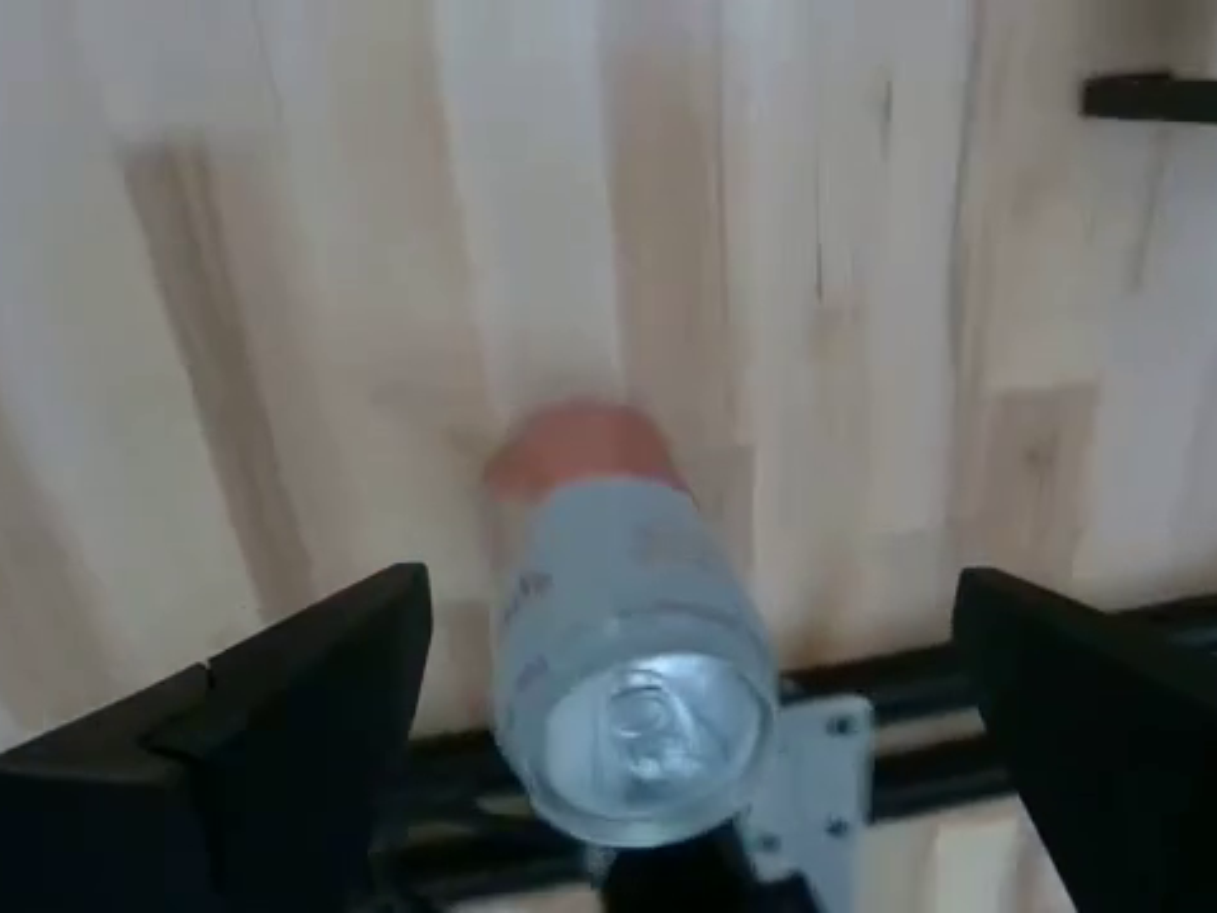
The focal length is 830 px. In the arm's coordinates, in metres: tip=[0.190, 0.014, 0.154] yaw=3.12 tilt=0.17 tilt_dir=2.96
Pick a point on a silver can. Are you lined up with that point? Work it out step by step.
Silver can: at (624, 645)
Going straight down, the gripper lands at: (560, 312)
Offset right in the picture ≈ -0.001 m
Offset up in the picture ≈ -0.040 m
Picture right, in the arm's axes = (cos(yaw), sin(yaw)) = (cos(3.12), sin(3.12)) = (-1.000, 0.022)
Picture up, in the arm's axes = (-sin(yaw), cos(yaw)) = (-0.022, -1.000)
Move = offset right × picture right + offset up × picture up = -0.001 × (-1.000, 0.022) + (-0.040) × (-0.022, -1.000) = (0.002, 0.040) m
Target = tip + move = (0.190, 0.014) + (0.002, 0.040) = (0.192, 0.054) m
Distance to move = √(0.002² + 0.040²) = 0.040 m
Lined up (within 0.02 m)? 0.040 ≥ 0.02, so no
